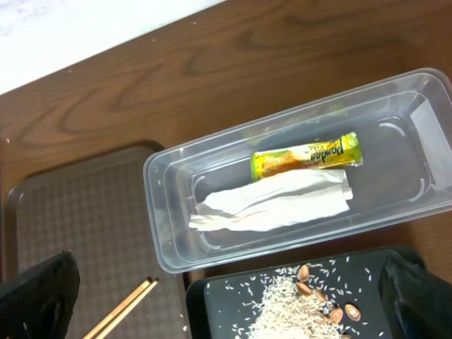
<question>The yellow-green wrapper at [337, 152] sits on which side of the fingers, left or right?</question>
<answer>right</answer>
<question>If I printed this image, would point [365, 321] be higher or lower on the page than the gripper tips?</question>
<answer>lower</answer>
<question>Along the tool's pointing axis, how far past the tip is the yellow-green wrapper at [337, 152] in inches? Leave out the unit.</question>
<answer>10.6</answer>
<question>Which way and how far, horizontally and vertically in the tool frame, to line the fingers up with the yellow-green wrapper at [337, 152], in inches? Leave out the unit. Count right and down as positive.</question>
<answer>(5.2, 2.5)</answer>
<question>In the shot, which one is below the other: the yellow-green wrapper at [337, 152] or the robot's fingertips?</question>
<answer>the robot's fingertips</answer>
